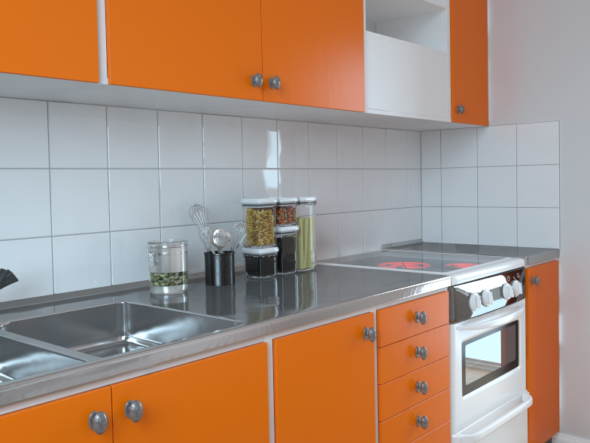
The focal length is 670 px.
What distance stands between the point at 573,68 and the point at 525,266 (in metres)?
0.88

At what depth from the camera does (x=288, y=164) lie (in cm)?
257

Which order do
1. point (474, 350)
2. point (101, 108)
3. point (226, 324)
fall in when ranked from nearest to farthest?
1. point (226, 324)
2. point (101, 108)
3. point (474, 350)

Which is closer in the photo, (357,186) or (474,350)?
(474,350)

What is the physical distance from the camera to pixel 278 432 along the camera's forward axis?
1547mm

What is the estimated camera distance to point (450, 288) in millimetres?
2176

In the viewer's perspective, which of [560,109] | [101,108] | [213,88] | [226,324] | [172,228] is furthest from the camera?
[560,109]

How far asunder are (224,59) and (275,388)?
88 centimetres

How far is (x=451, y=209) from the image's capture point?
10.6 ft

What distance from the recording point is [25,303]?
1762 mm

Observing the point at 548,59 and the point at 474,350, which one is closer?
the point at 474,350

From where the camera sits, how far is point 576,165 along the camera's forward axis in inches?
112

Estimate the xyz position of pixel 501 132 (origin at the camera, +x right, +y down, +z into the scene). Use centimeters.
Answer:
(94, -40, 304)

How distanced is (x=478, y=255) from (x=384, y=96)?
80 cm

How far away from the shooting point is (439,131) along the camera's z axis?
128 inches

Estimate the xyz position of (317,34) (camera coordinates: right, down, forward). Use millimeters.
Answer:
(73, -596, 2115)

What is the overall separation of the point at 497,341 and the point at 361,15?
1.26 meters

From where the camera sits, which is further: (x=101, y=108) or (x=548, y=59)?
(x=548, y=59)

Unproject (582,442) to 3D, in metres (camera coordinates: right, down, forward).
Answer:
(1.23, 0.94, 2.89)

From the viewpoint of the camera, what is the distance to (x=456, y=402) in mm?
2212

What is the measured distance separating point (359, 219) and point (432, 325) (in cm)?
93

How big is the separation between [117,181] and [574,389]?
214cm

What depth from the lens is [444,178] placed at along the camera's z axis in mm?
3240
